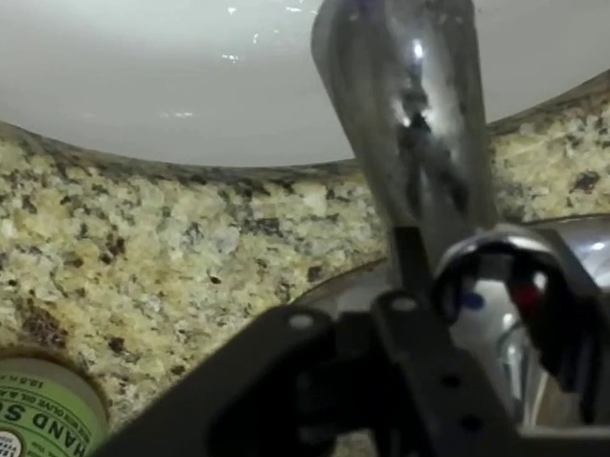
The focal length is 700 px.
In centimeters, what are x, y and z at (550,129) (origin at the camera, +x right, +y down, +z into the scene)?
(8.6, -3.5, 23.9)

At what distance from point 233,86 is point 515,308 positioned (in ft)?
0.47

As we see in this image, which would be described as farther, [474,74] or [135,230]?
[135,230]

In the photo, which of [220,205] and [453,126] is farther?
[220,205]

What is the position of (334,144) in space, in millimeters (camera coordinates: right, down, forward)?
(11, -31, 258)

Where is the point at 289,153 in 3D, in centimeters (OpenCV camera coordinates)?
(-0.6, -2.8, 26.2)

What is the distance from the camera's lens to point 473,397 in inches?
3.72

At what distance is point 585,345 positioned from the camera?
0.13 meters

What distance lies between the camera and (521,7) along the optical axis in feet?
0.74

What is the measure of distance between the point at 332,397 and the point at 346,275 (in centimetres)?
15.7

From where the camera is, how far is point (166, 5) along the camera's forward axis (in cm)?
23.9

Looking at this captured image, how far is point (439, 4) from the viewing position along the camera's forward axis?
0.16m

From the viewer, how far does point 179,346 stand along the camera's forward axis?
0.998 feet

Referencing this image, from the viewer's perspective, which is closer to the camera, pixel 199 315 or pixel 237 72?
pixel 237 72

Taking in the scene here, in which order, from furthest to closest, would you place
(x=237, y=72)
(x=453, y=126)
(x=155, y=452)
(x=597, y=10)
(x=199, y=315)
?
(x=199, y=315), (x=237, y=72), (x=597, y=10), (x=453, y=126), (x=155, y=452)

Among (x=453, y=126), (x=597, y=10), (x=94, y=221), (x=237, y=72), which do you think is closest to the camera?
(x=453, y=126)

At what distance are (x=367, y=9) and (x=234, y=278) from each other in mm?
149

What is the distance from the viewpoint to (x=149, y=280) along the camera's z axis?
28.7cm

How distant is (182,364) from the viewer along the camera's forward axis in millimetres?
309

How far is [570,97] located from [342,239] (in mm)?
98

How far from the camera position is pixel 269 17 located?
0.24 metres

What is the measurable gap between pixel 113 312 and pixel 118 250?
3.1 centimetres

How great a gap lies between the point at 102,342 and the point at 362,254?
0.12 m
